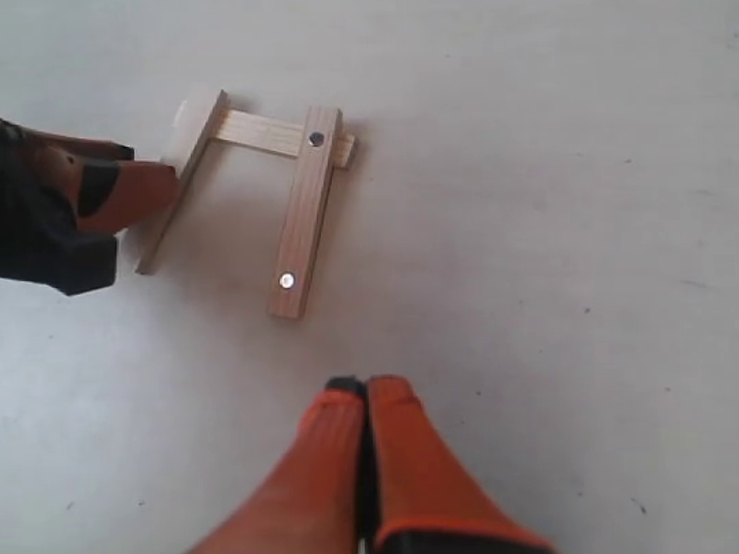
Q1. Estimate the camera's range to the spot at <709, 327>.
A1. It's 282 mm away.

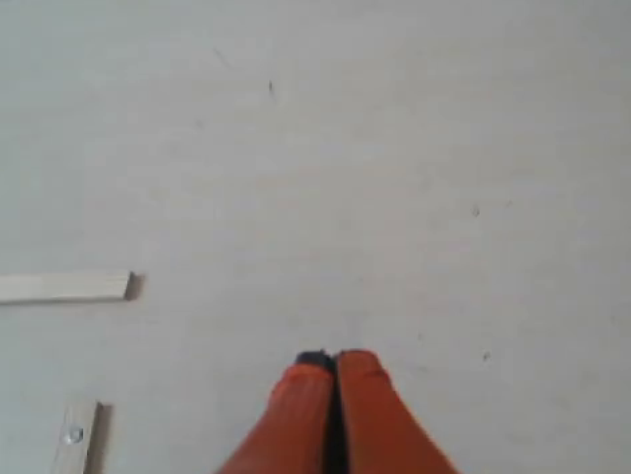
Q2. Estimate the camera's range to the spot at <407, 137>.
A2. It's 417 mm away.

